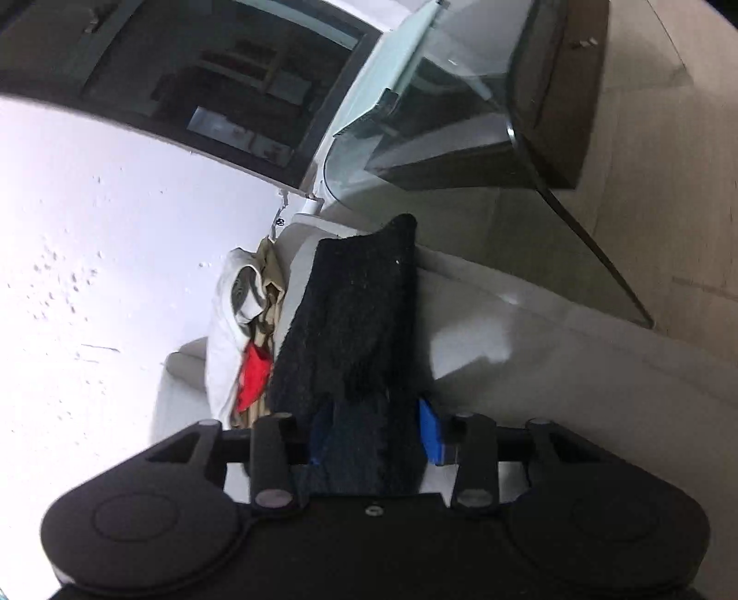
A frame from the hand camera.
Q1. Tell me the distance from the viewpoint to pixel x=115, y=424. Answer in a sentence.
A1. The camera depth at pixel x=115, y=424 is 20.2 in.

Q2. Depth estimate for pixel x=414, y=360, please. Answer in a sentence.
A2. From the viewpoint of this photo, pixel x=414, y=360 is 6.3 in away.

Q3. Is pixel x=137, y=395 less than 40 in away from where the picture was taken?
A3. yes

Q4. what depth is pixel x=262, y=118 at
Answer in a sentence.
A4. The z-distance from the camera to pixel x=262, y=118 is 22.0 in.

Q5. What's the camera depth reading for pixel x=345, y=46? Answer in a sentence.
A5. Pixel x=345, y=46 is at a depth of 22.0 in.

Q6. Depth estimate for pixel x=361, y=57, please. Answer in a sentence.
A6. The distance from the camera to pixel x=361, y=57 comes out to 22.5 in.

Q7. Is it more than 11 in from the camera to pixel x=144, y=349?
A7. yes

